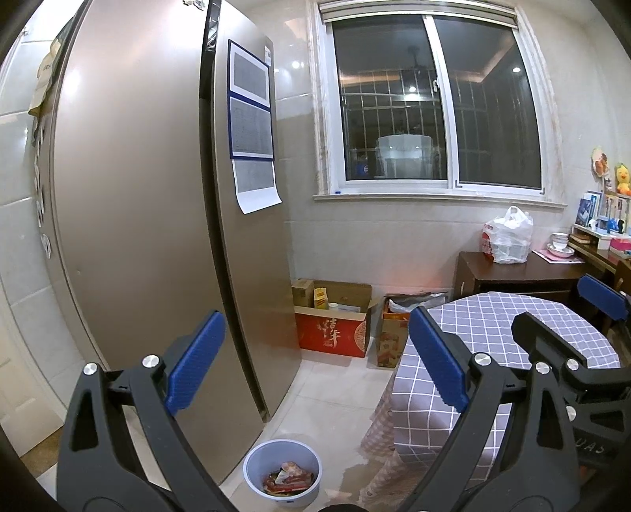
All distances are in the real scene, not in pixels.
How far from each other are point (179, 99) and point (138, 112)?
14.1 cm

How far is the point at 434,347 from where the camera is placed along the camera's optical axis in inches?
3.41

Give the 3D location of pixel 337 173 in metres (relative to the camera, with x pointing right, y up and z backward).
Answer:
(0.121, 0.431, -1.441)

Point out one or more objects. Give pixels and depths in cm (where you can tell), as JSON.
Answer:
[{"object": "pale blue trash bin", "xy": [282, 473]}, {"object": "tall bronze fridge", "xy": [158, 197], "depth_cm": 45.8}]

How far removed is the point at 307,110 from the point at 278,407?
5.414ft

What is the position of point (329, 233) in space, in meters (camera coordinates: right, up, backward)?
(0.070, 0.061, -1.465)

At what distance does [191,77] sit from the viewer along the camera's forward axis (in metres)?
0.479

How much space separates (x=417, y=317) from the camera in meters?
0.104

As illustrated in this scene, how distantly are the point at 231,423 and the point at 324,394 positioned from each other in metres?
0.579

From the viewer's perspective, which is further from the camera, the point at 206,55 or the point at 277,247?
the point at 277,247

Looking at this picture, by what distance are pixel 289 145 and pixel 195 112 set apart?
3.010ft

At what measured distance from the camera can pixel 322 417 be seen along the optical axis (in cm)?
95.2

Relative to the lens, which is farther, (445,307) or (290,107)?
(290,107)

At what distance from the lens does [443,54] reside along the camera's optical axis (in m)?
1.014

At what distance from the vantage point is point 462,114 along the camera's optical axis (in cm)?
110.8

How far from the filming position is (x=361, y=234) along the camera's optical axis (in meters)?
1.399

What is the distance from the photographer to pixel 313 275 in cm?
157.8

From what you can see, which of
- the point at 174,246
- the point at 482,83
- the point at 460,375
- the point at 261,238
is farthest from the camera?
the point at 482,83
